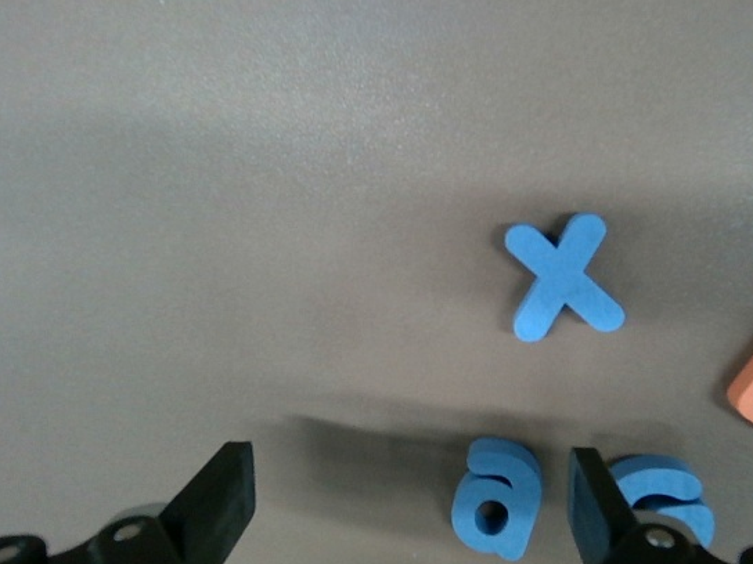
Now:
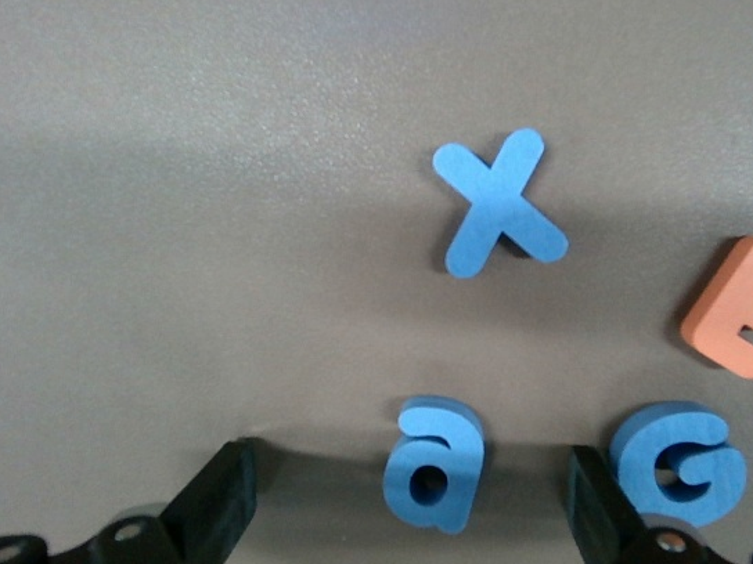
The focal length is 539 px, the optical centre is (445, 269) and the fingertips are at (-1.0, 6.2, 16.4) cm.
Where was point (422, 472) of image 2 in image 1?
[486, 506]
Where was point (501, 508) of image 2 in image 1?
[554, 540]
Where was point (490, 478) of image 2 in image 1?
[546, 516]
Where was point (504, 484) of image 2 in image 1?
[557, 520]
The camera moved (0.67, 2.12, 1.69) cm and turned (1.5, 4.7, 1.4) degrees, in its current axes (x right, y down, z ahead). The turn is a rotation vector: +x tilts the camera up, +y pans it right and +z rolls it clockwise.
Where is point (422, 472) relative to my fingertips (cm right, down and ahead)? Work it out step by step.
Same point in image 1: (486, 506)
Lens distortion: small
Corrected for the turn = (486, 506) rotated by (-1.5, -4.7, -1.4) degrees = (448, 522)
Parallax in y = 522 − 472 = 50 px
Pixels from centre = 522 − 269 = 253 px
Depth = (focal length × move down − pixels from centre × move ahead) / parallax = (539 × 2.12 − 253 × 1.69) / 50 = (1142.68 − 427.57) / 50 = 715.11 / 50 = 14.3 cm
Right of the camera = (x − centre x) × depth / focal length = (422 − 445) × 14.3 / 539 = -0.6 cm
Down from the camera = (y − centre y) × depth / focal length = (472 − 269) × 14.3 / 539 = 5.4 cm
From the fingertips = (right, down, depth) − fingertips = (-0.6, 5.4, 14.3) − (-1.0, 6.2, 16.4) = (0.4, -0.8, -2.1) cm
Between the fingers? maybe
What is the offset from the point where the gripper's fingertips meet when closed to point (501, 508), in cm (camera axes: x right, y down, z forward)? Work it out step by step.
Same point in image 1: (554, 540)
Lens distortion: small
Corrected for the turn = (554, 540) rotated by (-1.5, -4.7, -1.4) degrees = (517, 552)
Parallax in y = 552 − 508 = 44 px
Pixels from centre = 552 − 269 = 283 px
Depth = (focal length × move down − pixels from centre × move ahead) / parallax = (539 × 2.12 − 283 × 1.69) / 44 = (1142.68 − 478.27) / 44 = 664.41 / 44 = 15.1 cm
Right of the camera = (x − centre x) × depth / focal length = (501 − 445) × 15.1 / 539 = 1.6 cm
Down from the camera = (y − centre y) × depth / focal length = (508 − 269) × 15.1 / 539 = 6.7 cm
From the fingertips = (right, down, depth) − fingertips = (1.6, 6.7, 15.1) − (-1.0, 6.2, 16.4) = (2.6, 0.5, -1.3) cm
Between the fingers? maybe
